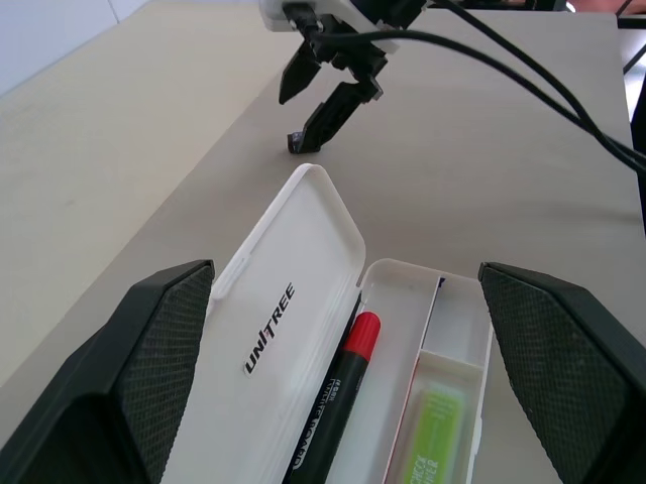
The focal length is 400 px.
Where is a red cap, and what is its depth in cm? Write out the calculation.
Location: (361, 333)
Endpoints: (352, 329), (376, 339)
Apparent size = sqrt((376 - 352)^2 + (339 - 329)^2) = 26 px
Actual size: about 1.6 cm
Distance from the camera = focal length * actual size / apparent size = 400 * 1.6 / 26 = 24.6 cm
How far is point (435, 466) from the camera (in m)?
0.201
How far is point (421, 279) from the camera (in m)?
0.278
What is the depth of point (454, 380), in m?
0.228
